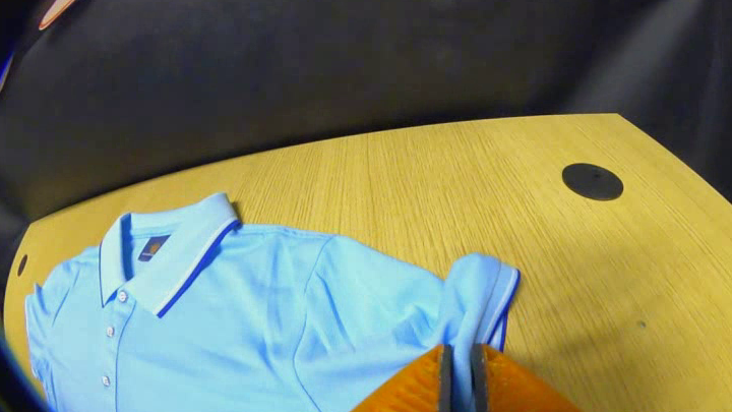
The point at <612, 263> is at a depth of 0.159 meters.
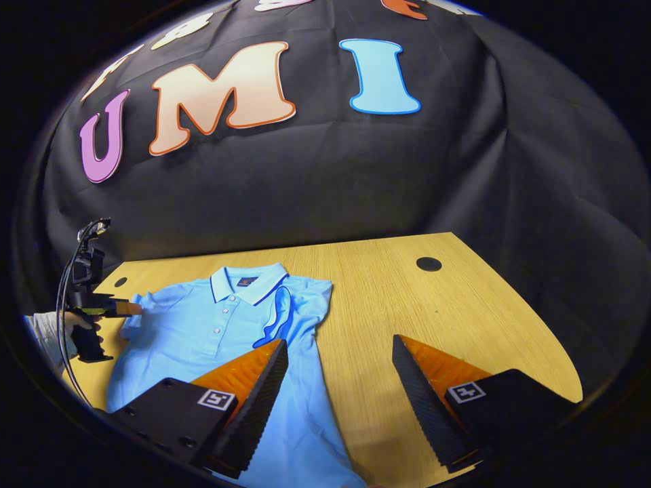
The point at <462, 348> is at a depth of 0.229 meters.
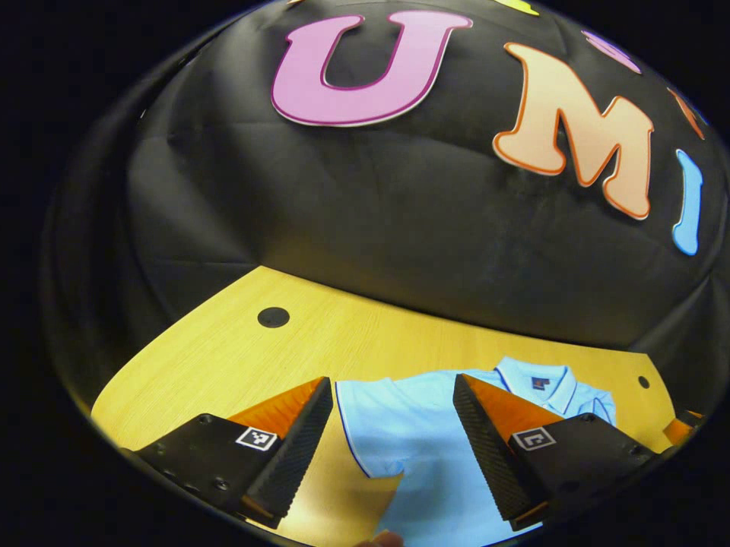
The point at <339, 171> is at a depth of 0.331 meters.
